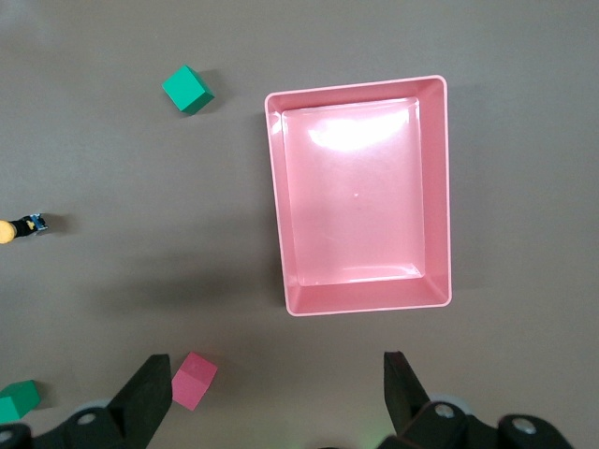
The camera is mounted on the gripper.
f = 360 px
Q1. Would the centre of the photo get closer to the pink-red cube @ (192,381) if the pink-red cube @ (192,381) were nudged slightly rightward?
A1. yes

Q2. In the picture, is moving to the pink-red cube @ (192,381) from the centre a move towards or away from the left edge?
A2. towards

